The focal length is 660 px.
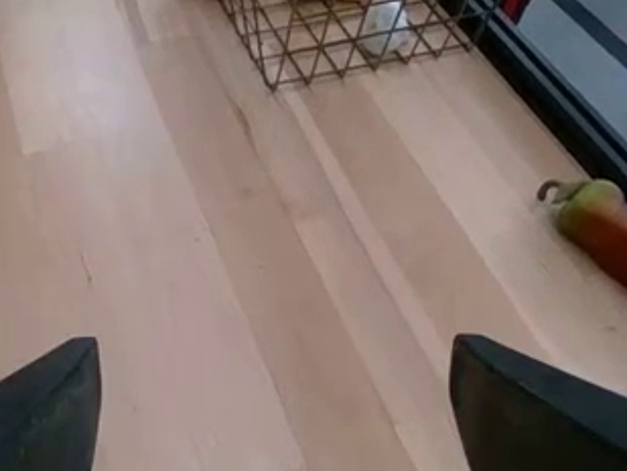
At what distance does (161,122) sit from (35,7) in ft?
0.525

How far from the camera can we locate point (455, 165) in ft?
1.423

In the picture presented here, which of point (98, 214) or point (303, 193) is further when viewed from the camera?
point (303, 193)

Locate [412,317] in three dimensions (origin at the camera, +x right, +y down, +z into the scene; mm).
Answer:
(51, 44, 360)

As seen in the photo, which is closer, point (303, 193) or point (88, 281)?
point (88, 281)

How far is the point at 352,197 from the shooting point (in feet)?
1.330

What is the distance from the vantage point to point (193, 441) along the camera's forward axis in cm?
30.0

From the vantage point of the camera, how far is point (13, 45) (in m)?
0.451

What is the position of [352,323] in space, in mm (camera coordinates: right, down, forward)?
(19, 46, 352)

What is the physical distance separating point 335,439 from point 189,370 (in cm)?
7.8

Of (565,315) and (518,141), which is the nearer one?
(565,315)

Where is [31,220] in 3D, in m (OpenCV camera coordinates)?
(-0.163, -0.009, 0.362)

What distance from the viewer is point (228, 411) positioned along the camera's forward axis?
312mm

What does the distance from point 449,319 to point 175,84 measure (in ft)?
0.778

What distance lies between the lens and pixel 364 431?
12.46 inches

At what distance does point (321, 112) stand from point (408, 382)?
0.195 meters

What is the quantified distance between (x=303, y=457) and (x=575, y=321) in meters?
0.167

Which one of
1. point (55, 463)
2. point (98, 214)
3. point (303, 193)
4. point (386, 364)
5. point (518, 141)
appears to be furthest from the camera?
point (518, 141)

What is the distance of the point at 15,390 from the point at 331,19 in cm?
46.7

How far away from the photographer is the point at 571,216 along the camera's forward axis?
0.398m

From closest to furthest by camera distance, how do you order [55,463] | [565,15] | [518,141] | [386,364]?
[55,463] < [386,364] < [518,141] < [565,15]

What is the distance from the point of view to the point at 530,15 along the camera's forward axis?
204.6 cm

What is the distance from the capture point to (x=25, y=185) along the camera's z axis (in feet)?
1.237
